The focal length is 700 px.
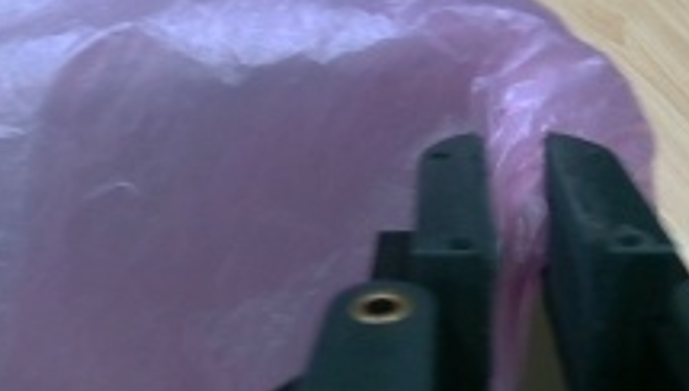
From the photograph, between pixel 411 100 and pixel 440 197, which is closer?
pixel 440 197

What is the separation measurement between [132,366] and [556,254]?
0.260ft

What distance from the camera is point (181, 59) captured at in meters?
0.11

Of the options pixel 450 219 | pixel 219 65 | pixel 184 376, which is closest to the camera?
pixel 450 219

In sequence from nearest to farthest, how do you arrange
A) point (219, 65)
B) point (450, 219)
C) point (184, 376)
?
point (450, 219)
point (219, 65)
point (184, 376)

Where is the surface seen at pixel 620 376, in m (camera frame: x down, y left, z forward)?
(0.020, -0.030, 0.074)

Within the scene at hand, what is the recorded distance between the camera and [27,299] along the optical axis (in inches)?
4.72

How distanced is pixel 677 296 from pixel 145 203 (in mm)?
84

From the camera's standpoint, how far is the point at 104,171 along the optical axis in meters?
0.12

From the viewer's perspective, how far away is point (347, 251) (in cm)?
13.3

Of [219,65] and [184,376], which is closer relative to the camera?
[219,65]

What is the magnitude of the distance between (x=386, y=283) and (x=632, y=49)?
411mm

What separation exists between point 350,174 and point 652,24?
391 millimetres

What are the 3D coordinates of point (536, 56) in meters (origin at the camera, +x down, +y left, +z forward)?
(-0.025, -0.035, 0.121)

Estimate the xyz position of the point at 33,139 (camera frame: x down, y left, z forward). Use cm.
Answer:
(-0.9, 4.5, 11.1)

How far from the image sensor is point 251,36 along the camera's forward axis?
0.11 meters

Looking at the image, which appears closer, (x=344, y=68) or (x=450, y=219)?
(x=450, y=219)

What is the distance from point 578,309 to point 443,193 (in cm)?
2.1

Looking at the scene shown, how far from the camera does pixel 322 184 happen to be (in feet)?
0.41

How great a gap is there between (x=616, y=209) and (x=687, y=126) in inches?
13.81

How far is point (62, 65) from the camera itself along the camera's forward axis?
0.358 feet

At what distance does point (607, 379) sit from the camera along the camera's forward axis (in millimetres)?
74

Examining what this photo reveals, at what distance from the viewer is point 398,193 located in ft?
0.42
